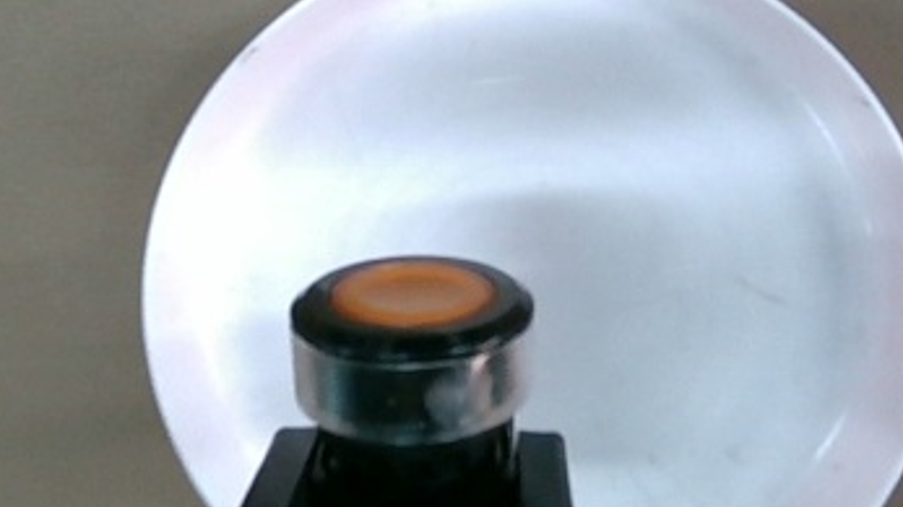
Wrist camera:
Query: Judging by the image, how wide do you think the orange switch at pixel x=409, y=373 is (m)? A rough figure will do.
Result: 0.03 m
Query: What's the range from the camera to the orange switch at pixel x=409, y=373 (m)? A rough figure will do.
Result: 0.13 m
